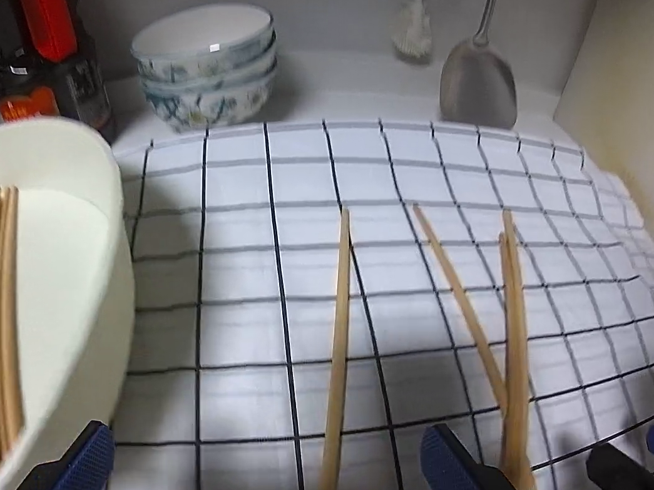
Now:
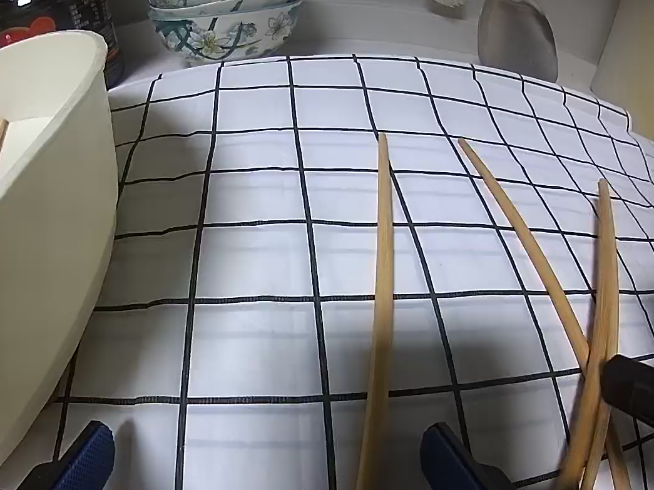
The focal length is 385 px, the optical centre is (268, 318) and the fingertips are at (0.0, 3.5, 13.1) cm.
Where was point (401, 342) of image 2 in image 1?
[351, 394]
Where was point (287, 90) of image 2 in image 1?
[265, 165]
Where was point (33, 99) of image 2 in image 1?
[43, 173]
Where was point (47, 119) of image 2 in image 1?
[58, 194]
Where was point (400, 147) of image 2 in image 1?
[360, 218]
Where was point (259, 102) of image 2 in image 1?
[241, 178]
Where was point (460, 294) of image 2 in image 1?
[399, 354]
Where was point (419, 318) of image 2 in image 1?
[366, 375]
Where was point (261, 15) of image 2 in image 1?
[241, 90]
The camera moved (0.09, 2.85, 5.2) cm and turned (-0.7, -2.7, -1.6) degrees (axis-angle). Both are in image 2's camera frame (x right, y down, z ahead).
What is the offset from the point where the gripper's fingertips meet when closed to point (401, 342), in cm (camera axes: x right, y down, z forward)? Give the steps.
In image 1: (351, 394)
Lens distortion: small
Without the rotation = (351, 394) rotated by (0.7, 2.7, 1.6) degrees = (368, 393)
Parallax in y = 393 - 342 = 51 px
Pixels from centre = 393 - 318 = 75 px
Depth = (focal length * move down - pixels from centre * move ahead) / parallax = (385 * 2.85 - 75 * 5.2) / 51 = (1097.25 - 390) / 51 = 707.25 / 51 = 13.9 cm
Right of the camera ~ 5.0 cm
Down from the camera ~ 0.9 cm
From the fingertips = (right, down, depth) - fingertips = (5.0, 0.9, 13.9) - (0.0, 3.5, 13.1) = (5.0, -2.6, 0.8) cm
Would closing now pinch that exact spot? no
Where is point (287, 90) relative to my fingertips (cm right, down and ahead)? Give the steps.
In image 1: (265, 165)
Lens distortion: too large to triangulate
Depth by eye ~ 21.2 cm
Right of the camera ~ 1.2 cm
Down from the camera ~ -14.4 cm
From the fingertips = (right, down, depth) - fingertips = (1.2, -14.4, 21.2) - (0.0, 3.5, 13.1) = (1.2, -17.9, 8.1) cm
Would closing now pinch that exact spot? no
